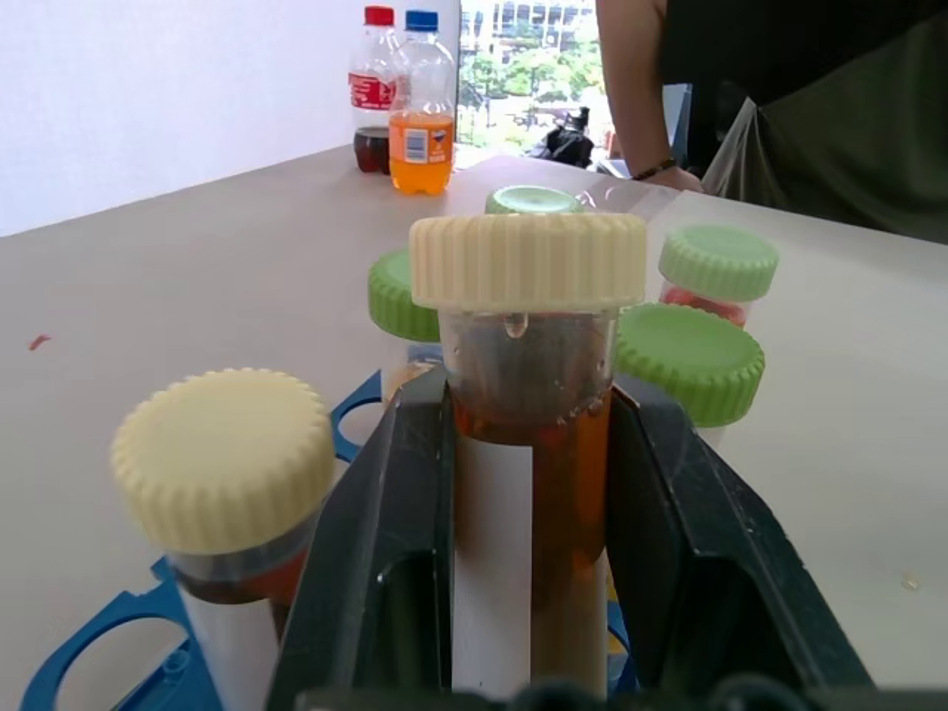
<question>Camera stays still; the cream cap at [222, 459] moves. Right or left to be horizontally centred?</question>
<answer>Right</answer>
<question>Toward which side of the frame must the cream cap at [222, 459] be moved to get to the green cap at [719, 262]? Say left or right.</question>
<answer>Right</answer>
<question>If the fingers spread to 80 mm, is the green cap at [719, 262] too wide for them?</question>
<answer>No</answer>
